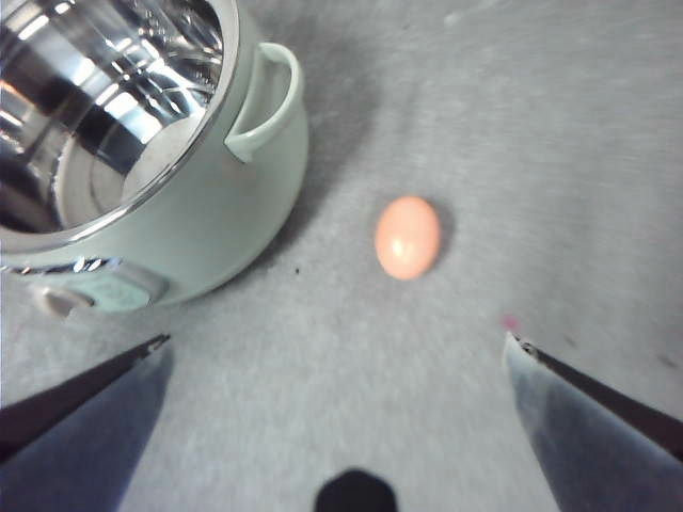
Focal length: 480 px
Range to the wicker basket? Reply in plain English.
The camera can't see the wicker basket from here.
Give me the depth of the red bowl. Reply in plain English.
I don't see a red bowl.
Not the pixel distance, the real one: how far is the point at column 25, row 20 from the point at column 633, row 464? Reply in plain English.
approx 17.2 in
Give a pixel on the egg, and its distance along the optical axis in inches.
column 407, row 236, 12.5 in
